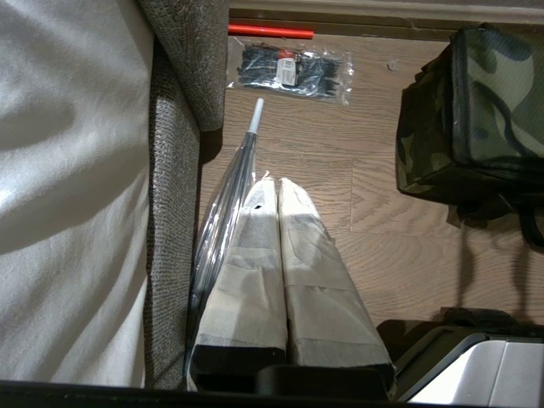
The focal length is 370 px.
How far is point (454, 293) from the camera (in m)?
0.63
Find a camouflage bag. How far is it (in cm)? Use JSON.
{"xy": [501, 129], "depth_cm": 48.3}
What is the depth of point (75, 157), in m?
0.18
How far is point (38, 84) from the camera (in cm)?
15.7
